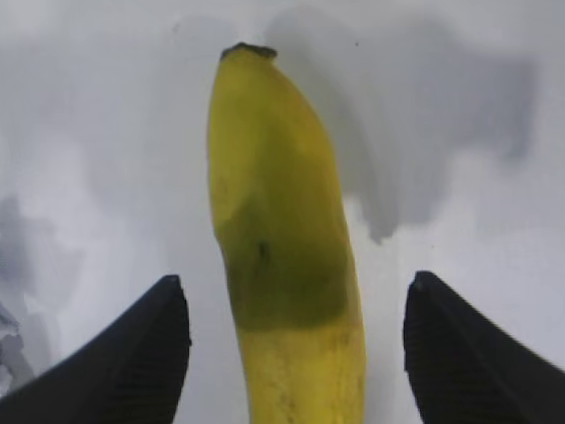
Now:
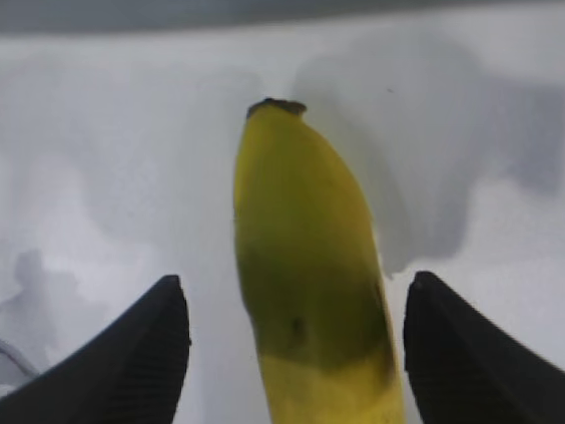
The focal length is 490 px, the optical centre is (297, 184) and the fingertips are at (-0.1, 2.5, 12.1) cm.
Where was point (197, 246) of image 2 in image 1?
[174, 199]
